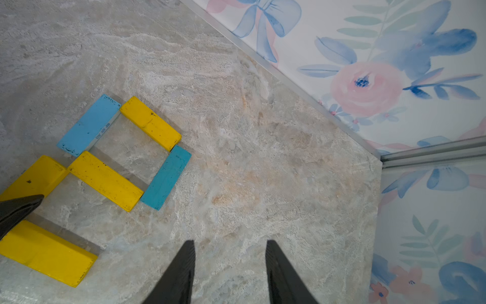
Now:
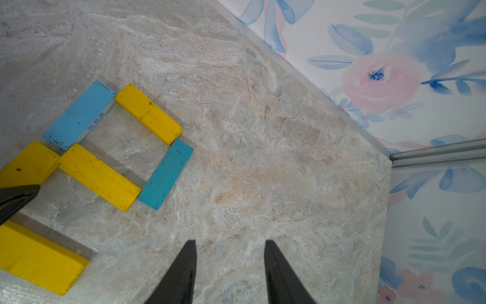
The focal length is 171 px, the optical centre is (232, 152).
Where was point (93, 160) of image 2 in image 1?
[101, 166]
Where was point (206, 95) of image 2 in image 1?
[203, 104]
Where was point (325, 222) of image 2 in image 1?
[317, 221]
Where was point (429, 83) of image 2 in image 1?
[410, 89]
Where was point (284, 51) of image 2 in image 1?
[276, 61]
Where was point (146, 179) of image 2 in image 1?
[148, 182]
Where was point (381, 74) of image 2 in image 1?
[366, 81]
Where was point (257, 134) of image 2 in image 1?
[251, 139]
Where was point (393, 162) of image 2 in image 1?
[384, 163]
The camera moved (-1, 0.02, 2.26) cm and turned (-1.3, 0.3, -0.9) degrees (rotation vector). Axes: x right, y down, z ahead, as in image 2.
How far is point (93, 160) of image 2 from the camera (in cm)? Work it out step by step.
In image 1: (101, 166)
Lens distortion: small
With the camera's turn undone = (101, 166) rotated by (1.3, -0.3, 0.9) degrees = (100, 160)
Parallax in x = 100 - 93 = 7 px, too small to triangulate
Depth ~ 20.3 cm
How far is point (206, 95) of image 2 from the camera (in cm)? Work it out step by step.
In image 1: (203, 104)
Lens distortion: small
With the camera's turn undone = (203, 104) rotated by (1.3, -0.3, 0.9) degrees = (203, 99)
Parallax in y = 99 - 95 = 4 px, too small to triangulate
Depth ~ 28.7 cm
